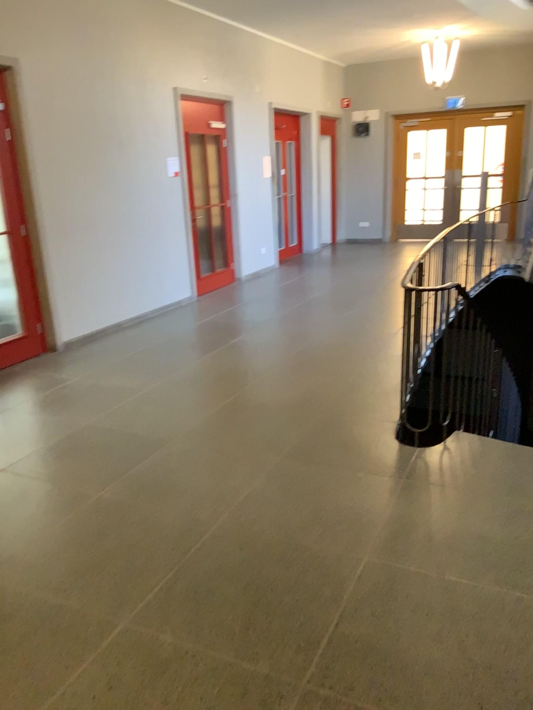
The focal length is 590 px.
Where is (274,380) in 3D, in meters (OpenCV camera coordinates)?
(0.07, 0.25, 4.48)

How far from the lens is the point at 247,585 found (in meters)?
2.27

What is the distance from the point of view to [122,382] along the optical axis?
14.9 ft

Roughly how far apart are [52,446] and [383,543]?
204 cm

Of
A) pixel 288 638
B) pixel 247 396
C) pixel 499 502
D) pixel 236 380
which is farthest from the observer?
pixel 236 380

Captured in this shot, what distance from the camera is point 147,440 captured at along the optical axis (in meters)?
3.54

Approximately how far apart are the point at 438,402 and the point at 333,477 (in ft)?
2.52

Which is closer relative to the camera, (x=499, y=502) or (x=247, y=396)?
(x=499, y=502)

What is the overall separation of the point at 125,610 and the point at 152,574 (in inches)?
8.3

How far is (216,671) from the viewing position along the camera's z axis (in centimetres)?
189

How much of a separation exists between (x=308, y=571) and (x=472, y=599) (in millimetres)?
610

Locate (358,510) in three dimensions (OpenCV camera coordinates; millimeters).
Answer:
(428, 753, 2727)

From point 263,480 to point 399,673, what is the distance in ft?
4.28

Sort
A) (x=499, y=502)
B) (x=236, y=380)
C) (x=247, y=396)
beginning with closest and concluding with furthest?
(x=499, y=502) → (x=247, y=396) → (x=236, y=380)

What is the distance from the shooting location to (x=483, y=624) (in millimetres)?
2021

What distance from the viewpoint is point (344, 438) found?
3461 millimetres

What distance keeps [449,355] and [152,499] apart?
5.98 ft

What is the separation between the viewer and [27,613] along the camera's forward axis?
2164 mm

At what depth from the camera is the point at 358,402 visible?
13.1 feet

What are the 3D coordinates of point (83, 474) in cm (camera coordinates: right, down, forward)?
(-98, 68, 317)

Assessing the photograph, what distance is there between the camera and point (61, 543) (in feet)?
8.44
